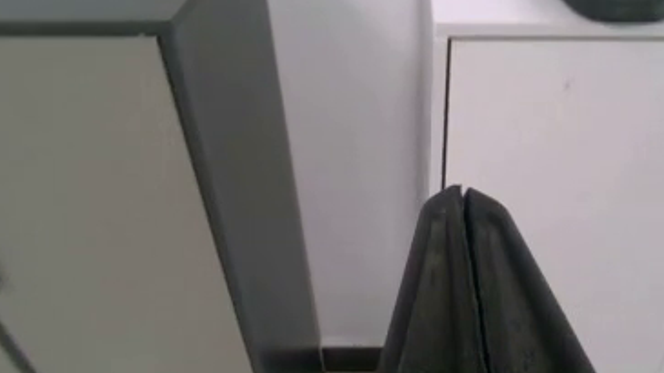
Farther one, the surface at (273, 33) or the surface at (179, 42)?

the surface at (273, 33)

What's the distance to the surface at (306, 2) from the camera position in cm? No need to be exact.

77 cm

Looking at this photo, what's the depth of the surface at (17, 335) in cm? No need to be exact.

70 cm

Would you say the surface at (359, 153) lies more than 170 cm from where the camera is?

nope

Give me the direct distance from the surface at (179, 42) to the surface at (359, 153). Give it in cm. No need to be exact.

45 cm

How far away from the viewer does the surface at (570, 102) sit in cm? No need to be exact.

47 cm

Let me check the distance from the surface at (273, 33) to the surface at (570, 102). Give it in cm. No need to be exact.

44 cm

Report the depth value at the surface at (541, 4). Give it in cm. No need to be exact.

46 cm

